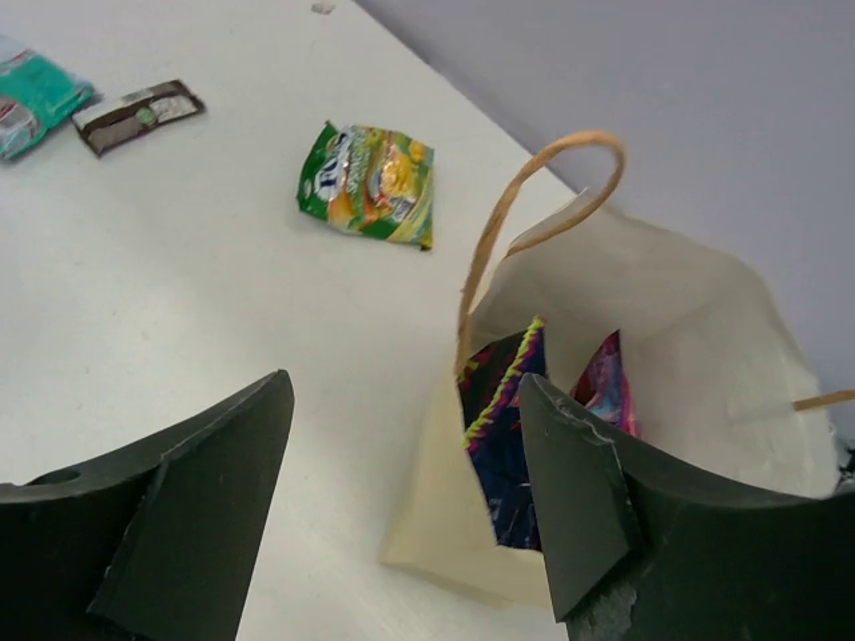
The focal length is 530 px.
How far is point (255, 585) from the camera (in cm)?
40.6
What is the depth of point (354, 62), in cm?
68.8
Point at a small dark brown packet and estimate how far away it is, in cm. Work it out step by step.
Location: (111, 123)
Endpoints: (81, 137), (188, 91)
Size in the image = √((188 − 81)² + (137 − 91)²) = 116 px
Real size ≈ 12.6 cm
Distance from the camera = focal length × real size / size in the image = 530 × 12.6 / 116 = 57.6 cm
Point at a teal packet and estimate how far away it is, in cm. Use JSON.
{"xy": [40, 94], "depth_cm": 54.2}
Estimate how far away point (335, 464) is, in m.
0.458
